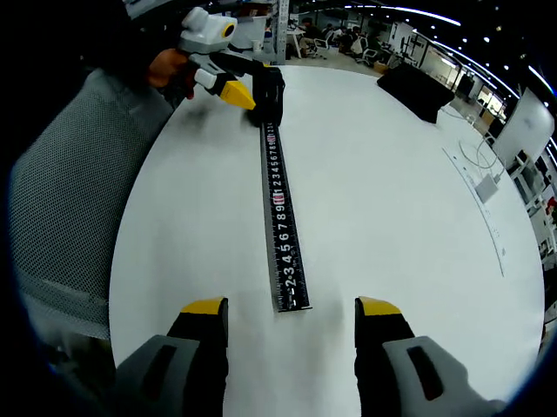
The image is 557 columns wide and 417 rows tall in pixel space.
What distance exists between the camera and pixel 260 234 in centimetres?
17.0

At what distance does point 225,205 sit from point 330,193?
0.11m

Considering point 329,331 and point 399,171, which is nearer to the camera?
point 329,331

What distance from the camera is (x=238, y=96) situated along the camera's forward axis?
0.633ft

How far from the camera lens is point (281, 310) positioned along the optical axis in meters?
0.12

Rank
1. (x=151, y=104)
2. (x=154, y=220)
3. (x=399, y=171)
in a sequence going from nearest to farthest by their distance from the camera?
(x=154, y=220) < (x=399, y=171) < (x=151, y=104)

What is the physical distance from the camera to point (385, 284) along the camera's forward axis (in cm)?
14.7

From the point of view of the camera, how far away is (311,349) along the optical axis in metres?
0.12

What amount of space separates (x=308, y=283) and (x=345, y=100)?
1.213 feet

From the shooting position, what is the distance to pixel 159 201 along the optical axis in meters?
0.19

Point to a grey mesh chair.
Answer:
[70,174]

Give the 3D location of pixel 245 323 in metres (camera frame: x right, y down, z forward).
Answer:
(-0.032, 0.090, 0.129)

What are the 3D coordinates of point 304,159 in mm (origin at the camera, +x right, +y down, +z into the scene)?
(23, -67, 222)

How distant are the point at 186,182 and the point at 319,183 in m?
0.16

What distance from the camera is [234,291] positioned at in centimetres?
14.2

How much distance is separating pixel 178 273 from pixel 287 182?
0.14 meters

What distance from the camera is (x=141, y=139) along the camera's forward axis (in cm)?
24.1

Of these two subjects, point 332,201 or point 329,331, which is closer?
point 329,331
